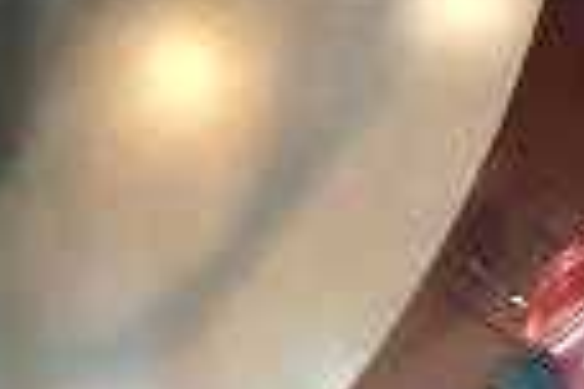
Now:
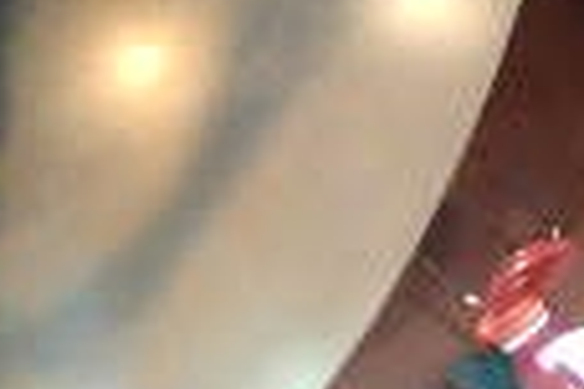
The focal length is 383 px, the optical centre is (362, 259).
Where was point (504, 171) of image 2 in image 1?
[548, 170]
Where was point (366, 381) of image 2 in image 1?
[408, 386]
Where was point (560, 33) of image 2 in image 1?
out of view
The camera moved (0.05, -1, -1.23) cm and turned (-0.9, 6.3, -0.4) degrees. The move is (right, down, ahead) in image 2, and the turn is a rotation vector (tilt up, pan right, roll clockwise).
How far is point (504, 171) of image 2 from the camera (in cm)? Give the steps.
In image 1: (548, 170)
Lens distortion: too large to triangulate
Depth ≈ 144.3 cm
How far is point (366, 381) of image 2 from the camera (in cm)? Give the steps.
In image 1: (408, 386)
Lens distortion: small
Corrected for the turn = (408, 386) rotated by (0.9, -6.3, 0.4) degrees = (365, 379)
Parallax in y = 379 - 381 = -2 px, too small to triangulate
Depth ≈ 191.3 cm
